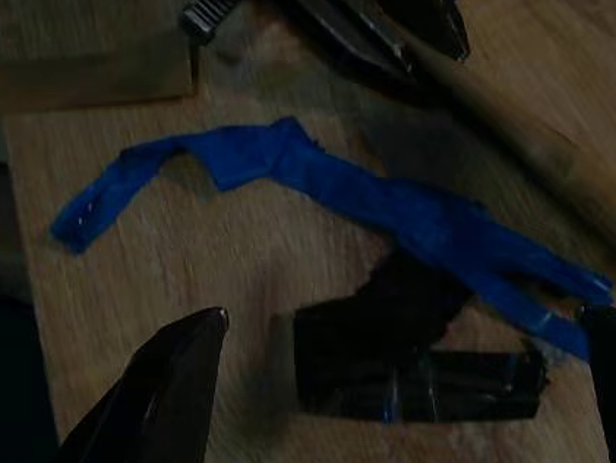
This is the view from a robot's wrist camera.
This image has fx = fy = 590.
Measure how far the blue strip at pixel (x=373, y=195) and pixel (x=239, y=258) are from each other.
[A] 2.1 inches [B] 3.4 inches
A

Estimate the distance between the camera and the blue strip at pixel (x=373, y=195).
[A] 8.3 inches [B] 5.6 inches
A

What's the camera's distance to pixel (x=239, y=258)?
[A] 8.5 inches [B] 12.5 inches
A

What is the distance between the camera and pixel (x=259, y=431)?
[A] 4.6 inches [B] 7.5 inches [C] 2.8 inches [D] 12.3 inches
B

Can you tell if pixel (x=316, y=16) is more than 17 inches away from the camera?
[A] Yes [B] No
B

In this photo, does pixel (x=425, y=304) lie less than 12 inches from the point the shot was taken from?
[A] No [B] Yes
B

